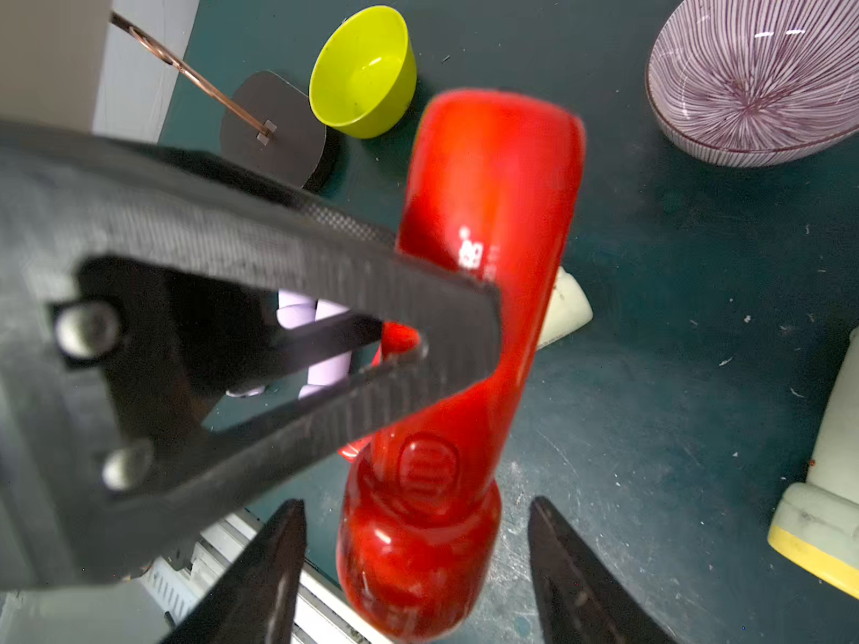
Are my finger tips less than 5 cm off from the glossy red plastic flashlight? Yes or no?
no

